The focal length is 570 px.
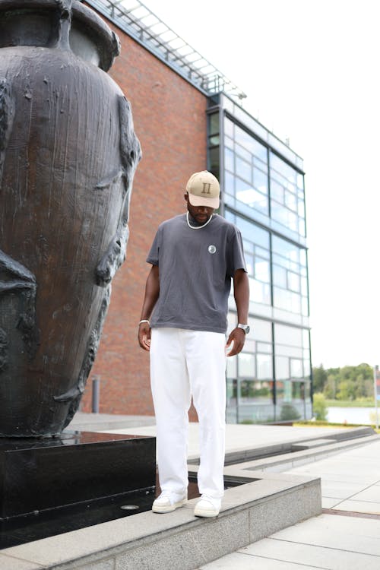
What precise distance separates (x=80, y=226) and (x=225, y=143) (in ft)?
55.0

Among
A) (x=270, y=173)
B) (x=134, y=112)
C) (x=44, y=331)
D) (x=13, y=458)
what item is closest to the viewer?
(x=13, y=458)

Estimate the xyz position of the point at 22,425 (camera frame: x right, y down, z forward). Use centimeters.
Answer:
(-99, 83, 335)

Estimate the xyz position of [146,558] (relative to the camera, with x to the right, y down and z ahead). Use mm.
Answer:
(-186, 1162, 2418)

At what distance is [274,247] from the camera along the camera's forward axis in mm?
21578

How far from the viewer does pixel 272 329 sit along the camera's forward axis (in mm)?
20734

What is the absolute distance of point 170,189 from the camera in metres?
17.5

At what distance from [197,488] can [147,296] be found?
1.47 m

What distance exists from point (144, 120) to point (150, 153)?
978 mm

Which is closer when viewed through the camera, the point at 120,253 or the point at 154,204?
the point at 120,253

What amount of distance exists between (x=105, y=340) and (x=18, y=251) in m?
11.3

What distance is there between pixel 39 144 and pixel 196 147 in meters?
16.1

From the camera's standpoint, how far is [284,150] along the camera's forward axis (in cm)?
2350

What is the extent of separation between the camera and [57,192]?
333 cm

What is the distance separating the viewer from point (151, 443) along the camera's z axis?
148 inches

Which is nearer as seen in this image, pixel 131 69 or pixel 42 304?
pixel 42 304

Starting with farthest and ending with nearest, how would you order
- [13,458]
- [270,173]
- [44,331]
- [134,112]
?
[270,173], [134,112], [44,331], [13,458]

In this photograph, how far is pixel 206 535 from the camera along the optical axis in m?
2.79

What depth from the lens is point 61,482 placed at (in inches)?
121

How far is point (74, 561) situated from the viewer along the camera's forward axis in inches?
82.6

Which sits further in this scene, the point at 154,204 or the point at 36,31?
the point at 154,204

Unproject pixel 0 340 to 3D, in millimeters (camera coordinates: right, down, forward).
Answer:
(-1086, 320, 3256)

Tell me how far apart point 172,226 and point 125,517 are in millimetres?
1480
